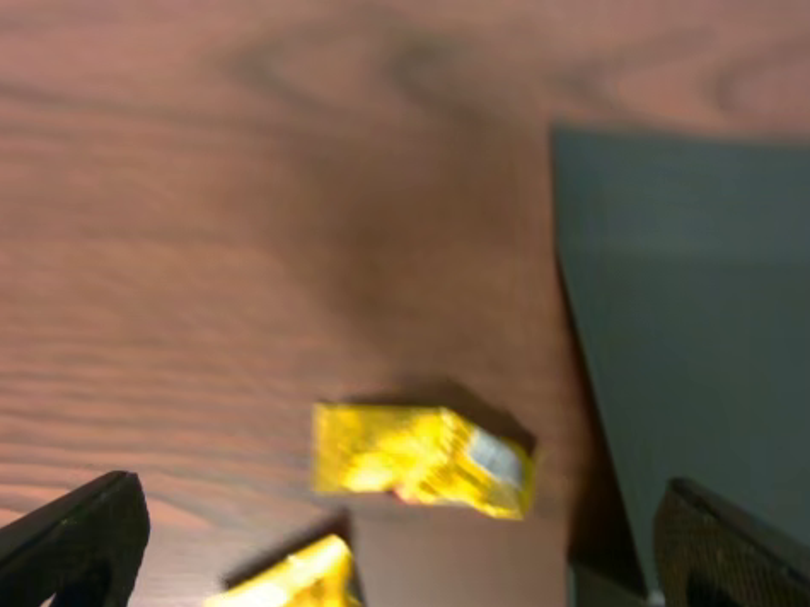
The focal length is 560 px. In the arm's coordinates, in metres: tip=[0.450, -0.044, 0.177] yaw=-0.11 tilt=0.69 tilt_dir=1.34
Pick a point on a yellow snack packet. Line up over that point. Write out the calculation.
Yellow snack packet: at (413, 452)
Where the gripper would land: (357, 462)
Error right in the image ≈ 0.026 m
Error up in the image ≈ 0.005 m
Image right, in the arm's axes = (cos(yaw), sin(yaw)) = (cos(-0.11), sin(-0.11)) = (0.994, -0.110)
Image up, in the arm's axes = (-sin(yaw), cos(yaw)) = (0.110, 0.994)
Move = error right * image right + error up * image up = 0.026 * (0.994, -0.110) + 0.005 * (0.110, 0.994) = (0.026, 0.002) m
Goal = tip + move = (0.450, -0.044) + (0.026, 0.002) = (0.476, -0.042) m
Length of the move = sqrt(0.026^2 + 0.002^2) = 0.026 m
Lined up before the move (within 0.02 m)? 0.026 >= 0.02, so no
